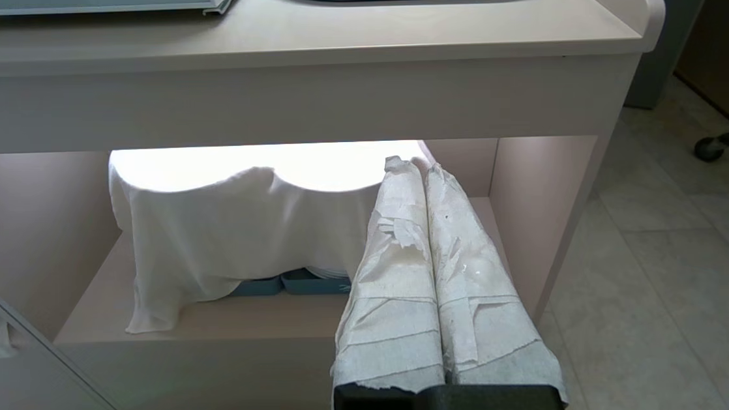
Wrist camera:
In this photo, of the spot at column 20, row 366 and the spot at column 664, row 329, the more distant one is the spot at column 664, row 329.
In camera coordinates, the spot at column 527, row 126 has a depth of 17 inches.
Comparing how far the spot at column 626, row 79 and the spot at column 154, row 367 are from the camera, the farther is the spot at column 154, row 367.
